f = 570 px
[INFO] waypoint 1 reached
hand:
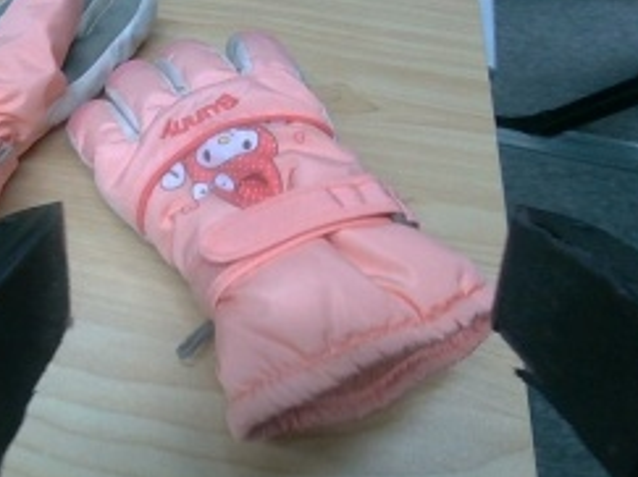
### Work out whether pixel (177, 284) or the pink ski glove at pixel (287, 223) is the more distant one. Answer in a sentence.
The farther one is pixel (177, 284).

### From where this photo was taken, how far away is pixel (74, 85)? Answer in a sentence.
The camera is 25.7 cm from pixel (74, 85).

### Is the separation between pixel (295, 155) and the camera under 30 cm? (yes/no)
Yes.

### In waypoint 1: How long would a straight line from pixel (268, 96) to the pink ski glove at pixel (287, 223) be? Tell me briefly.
7.0 cm or so.

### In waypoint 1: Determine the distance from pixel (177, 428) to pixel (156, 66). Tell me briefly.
~16.3 cm

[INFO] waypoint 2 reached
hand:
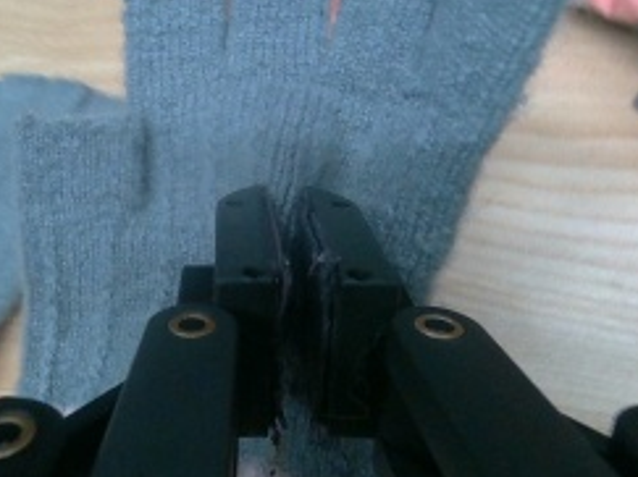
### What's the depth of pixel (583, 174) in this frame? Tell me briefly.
Maybe 19.8 cm.

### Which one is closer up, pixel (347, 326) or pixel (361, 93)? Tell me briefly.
Pixel (347, 326), I think.

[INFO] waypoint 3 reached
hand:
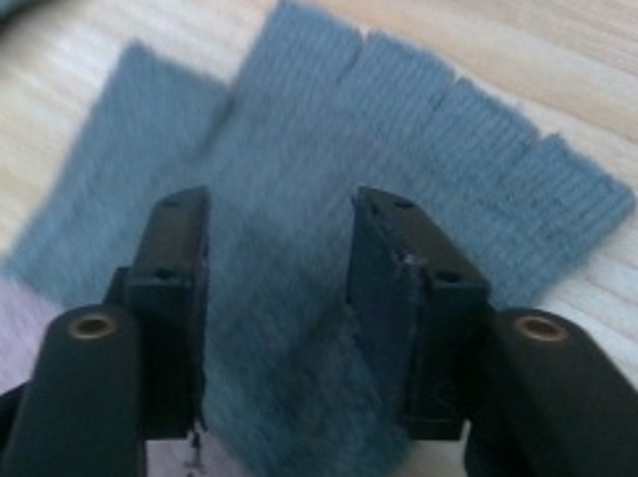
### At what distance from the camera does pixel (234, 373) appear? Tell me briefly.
9.6 cm or so.

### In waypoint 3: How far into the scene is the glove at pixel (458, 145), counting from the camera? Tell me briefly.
About 12.0 cm.

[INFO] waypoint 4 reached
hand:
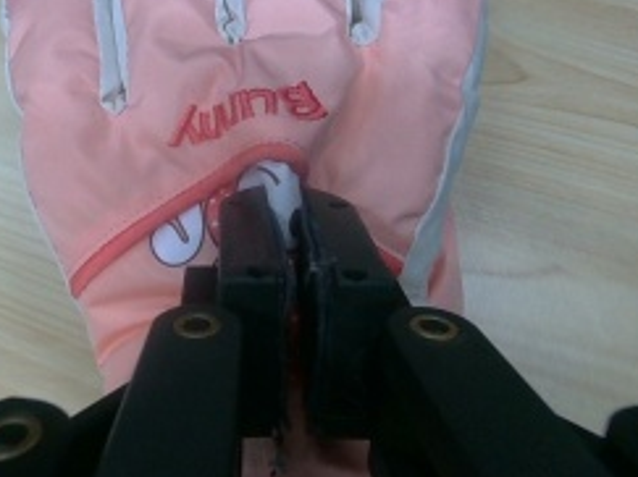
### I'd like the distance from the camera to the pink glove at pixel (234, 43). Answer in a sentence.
It's about 13.2 cm away.

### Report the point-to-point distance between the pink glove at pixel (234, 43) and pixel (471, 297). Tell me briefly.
approx 9.3 cm

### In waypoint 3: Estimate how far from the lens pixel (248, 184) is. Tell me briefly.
Maybe 11.2 cm.

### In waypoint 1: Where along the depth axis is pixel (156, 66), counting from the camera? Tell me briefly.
Looks like 25.7 cm.

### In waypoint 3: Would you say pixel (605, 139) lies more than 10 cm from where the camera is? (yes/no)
Yes.

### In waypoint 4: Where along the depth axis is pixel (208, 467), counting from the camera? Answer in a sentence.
I'd estimate 5.1 cm.

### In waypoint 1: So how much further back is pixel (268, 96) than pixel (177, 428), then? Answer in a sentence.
It's 3.9 cm deeper.

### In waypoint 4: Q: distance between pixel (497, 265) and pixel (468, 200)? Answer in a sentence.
It comes to 2.1 cm.

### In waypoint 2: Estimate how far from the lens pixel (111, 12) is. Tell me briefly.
About 25.4 cm.

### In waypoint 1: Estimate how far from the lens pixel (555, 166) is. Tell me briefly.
119.5 cm from the camera.

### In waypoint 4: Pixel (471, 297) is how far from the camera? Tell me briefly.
Depth: 16.6 cm.

